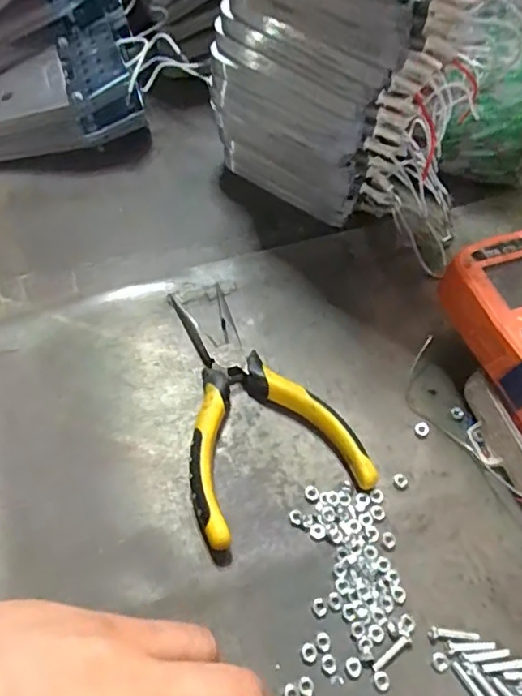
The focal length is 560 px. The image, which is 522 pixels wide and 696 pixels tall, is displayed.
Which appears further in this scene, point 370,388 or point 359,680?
point 370,388

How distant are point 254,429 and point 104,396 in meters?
0.085

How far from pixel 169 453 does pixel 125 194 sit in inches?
7.60

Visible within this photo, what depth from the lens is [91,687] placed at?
163mm

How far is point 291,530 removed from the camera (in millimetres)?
279

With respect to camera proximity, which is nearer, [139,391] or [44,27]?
[139,391]

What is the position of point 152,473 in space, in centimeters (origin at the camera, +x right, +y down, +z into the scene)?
(-5.6, 6.5, 28.8)

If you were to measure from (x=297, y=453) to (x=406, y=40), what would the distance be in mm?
214

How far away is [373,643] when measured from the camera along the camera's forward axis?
253 millimetres

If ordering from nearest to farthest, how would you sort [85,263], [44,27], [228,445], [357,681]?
[357,681]
[228,445]
[85,263]
[44,27]

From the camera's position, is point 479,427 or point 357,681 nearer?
point 357,681

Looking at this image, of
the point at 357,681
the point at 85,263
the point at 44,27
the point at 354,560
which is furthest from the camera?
the point at 44,27

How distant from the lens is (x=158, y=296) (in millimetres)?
341

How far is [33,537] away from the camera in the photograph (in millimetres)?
269

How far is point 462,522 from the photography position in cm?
28.7

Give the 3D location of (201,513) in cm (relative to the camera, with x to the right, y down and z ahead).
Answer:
(-2.8, 7.8, 26.4)

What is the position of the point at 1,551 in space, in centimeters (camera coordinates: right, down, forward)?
(-12.3, 9.6, 26.4)

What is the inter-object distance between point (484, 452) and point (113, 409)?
20.4 centimetres

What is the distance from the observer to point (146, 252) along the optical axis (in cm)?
36.1

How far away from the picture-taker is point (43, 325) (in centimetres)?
32.6

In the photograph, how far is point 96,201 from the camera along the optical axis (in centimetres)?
38.1

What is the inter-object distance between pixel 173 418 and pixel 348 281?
14.1 cm

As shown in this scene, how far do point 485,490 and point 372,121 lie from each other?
21.6 centimetres
